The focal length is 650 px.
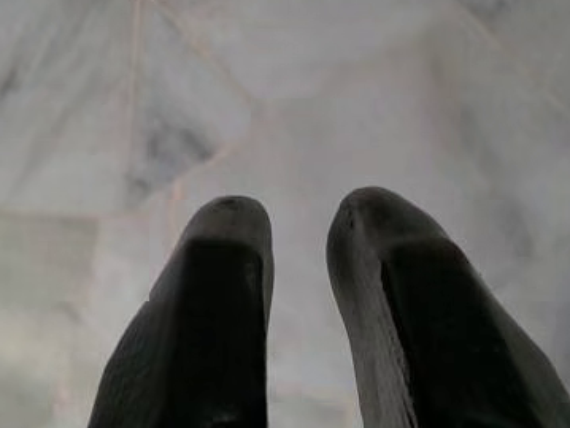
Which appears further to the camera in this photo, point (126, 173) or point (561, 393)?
point (126, 173)

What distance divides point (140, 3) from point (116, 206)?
0.817 ft

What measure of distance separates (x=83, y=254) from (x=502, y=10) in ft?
1.78

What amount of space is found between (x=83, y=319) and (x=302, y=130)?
328mm

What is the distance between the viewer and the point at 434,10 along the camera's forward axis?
71.6 centimetres

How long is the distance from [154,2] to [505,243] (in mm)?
485

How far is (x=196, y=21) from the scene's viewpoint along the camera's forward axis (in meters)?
0.75

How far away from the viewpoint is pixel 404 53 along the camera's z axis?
2.328 feet

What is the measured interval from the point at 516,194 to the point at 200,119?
34.9 cm

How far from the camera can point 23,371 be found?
0.75m

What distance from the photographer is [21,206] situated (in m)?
0.77

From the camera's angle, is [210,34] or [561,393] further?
[210,34]

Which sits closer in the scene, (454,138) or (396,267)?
(396,267)

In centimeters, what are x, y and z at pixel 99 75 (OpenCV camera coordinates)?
(-22.4, -16.7, 76.4)

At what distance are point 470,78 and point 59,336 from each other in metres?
0.54

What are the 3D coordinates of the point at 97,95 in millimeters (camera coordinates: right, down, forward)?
(-225, -141, 761)

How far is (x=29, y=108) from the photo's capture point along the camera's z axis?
778 mm

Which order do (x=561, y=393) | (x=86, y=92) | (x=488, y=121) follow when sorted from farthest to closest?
(x=86, y=92) → (x=488, y=121) → (x=561, y=393)

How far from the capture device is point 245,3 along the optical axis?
2.454 feet

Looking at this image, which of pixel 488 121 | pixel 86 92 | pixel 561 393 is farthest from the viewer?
pixel 86 92

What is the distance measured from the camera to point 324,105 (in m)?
0.71

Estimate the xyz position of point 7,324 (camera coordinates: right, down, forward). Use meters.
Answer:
(-0.328, 0.130, 0.759)

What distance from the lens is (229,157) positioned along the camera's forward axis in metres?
0.72
